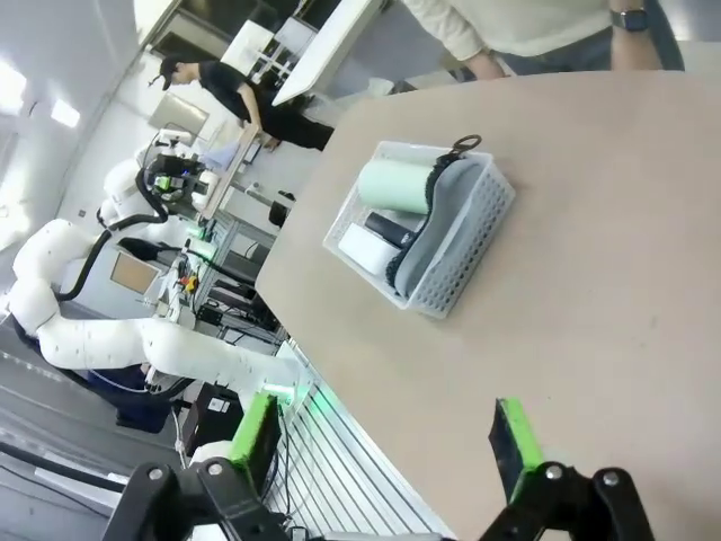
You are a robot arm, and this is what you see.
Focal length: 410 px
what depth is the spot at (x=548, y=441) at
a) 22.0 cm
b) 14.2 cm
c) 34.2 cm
c
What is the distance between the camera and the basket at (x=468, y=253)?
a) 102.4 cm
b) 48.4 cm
b
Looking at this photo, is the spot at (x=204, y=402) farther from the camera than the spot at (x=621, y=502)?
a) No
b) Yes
b
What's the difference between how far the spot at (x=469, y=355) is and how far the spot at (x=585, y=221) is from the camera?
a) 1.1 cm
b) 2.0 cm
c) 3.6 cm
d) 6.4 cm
d
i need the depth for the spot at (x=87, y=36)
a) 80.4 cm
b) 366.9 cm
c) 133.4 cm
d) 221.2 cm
d
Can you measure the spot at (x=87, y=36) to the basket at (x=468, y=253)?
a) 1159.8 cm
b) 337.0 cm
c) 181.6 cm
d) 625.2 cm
b
